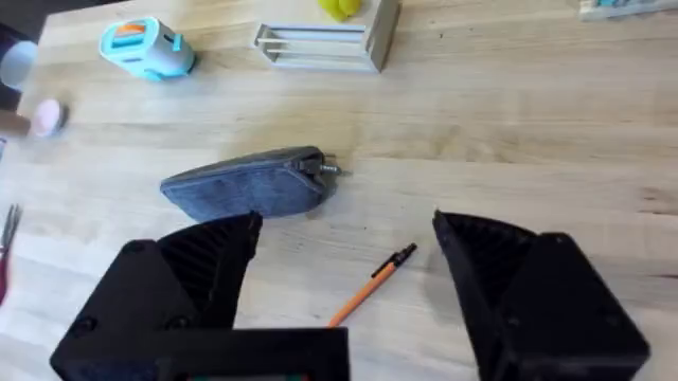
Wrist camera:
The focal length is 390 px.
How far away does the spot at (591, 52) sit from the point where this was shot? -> About 0.435 m.
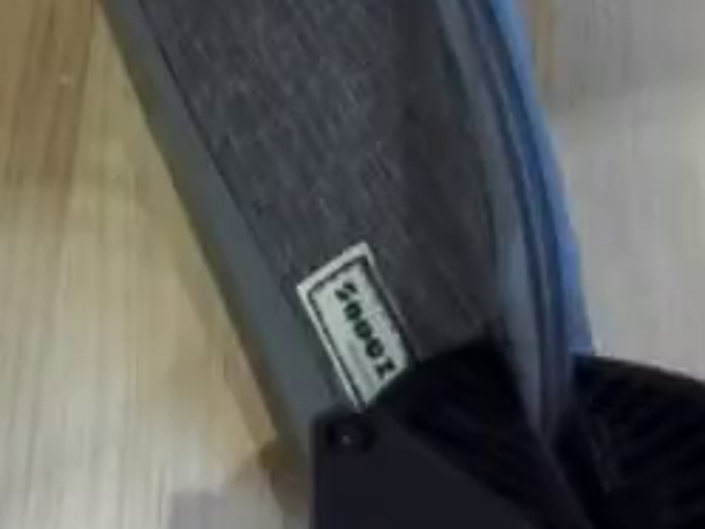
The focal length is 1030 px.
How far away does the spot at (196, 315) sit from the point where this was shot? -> About 0.260 m.
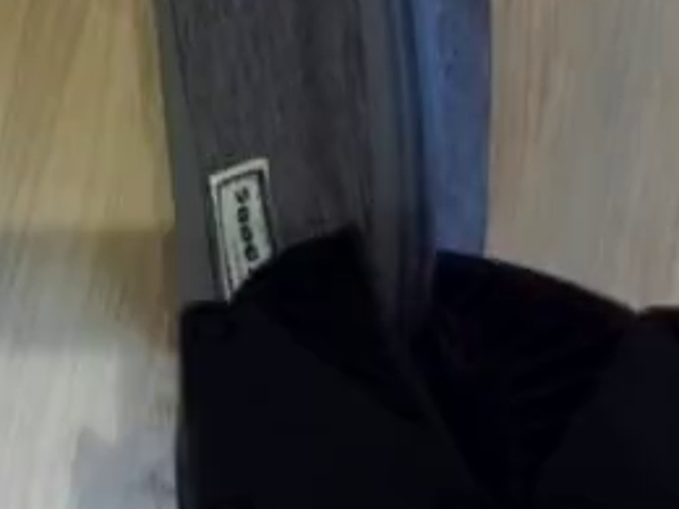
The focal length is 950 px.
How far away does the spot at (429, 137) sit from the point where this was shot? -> About 0.189 m.
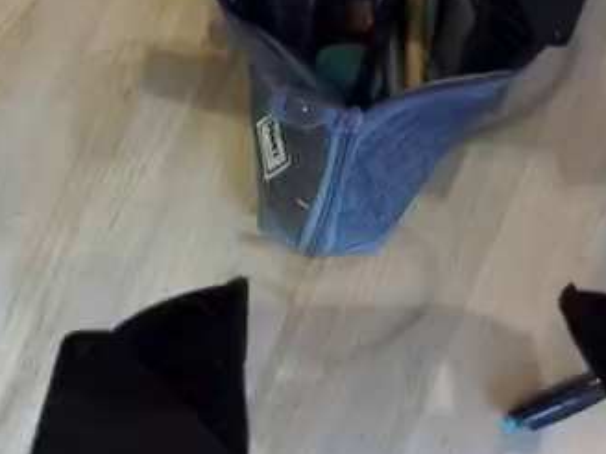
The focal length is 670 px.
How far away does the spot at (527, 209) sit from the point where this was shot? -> About 0.401 m.
